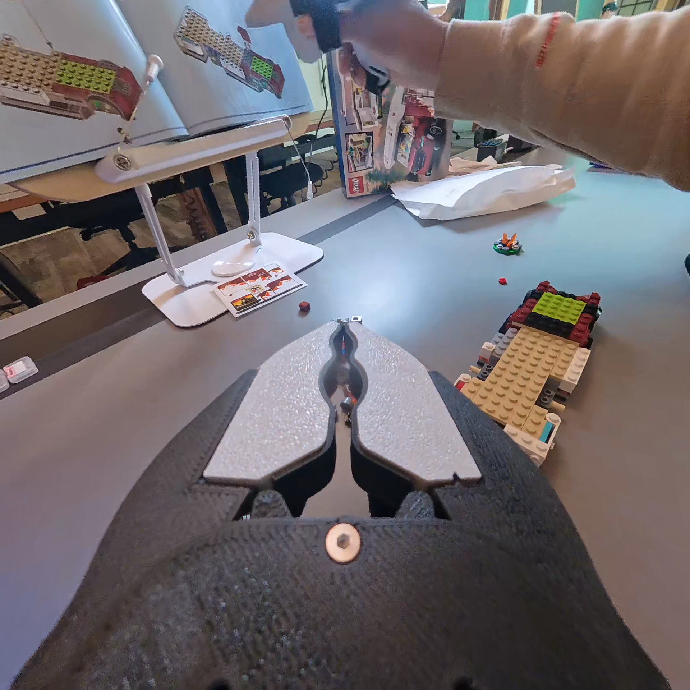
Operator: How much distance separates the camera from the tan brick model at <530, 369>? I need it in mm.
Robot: 206 millimeters
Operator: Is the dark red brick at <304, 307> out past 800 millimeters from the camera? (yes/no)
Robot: no
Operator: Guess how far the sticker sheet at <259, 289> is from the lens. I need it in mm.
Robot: 369 millimeters
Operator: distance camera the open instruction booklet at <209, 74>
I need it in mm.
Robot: 270 millimeters
